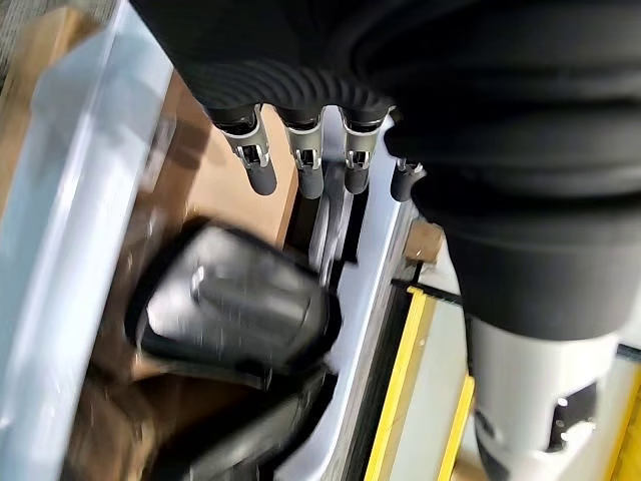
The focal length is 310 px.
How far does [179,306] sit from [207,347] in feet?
0.161

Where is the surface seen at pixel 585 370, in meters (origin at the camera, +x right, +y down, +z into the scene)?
(0.047, 0.020, 0.057)

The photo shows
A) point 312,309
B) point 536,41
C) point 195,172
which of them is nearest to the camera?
point 536,41

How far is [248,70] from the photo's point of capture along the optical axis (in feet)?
0.257

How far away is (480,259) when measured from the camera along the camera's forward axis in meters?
0.059

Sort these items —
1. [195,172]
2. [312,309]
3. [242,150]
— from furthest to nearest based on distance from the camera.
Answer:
[312,309] → [195,172] → [242,150]

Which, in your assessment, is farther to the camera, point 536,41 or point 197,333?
point 197,333

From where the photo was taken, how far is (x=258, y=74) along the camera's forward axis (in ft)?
0.260

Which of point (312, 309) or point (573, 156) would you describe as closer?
point (573, 156)

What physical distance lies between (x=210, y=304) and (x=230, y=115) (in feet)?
0.639

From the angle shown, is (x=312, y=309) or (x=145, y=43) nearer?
(x=145, y=43)

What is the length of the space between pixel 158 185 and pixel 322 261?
196 millimetres

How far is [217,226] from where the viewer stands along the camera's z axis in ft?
0.868

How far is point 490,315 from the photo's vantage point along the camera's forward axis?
62 mm

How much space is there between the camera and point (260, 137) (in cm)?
13.3

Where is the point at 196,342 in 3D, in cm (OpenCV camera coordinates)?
(-11.1, 7.1, 26.6)

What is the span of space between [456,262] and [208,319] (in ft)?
0.813

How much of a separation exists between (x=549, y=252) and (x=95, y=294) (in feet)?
0.556

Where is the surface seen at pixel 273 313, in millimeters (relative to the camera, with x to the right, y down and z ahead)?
(-57, 57, 329)

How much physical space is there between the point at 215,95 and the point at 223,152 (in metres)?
0.189

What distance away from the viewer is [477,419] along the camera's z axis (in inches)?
2.97

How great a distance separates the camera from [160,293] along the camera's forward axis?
0.774 feet

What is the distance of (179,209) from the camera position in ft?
0.806
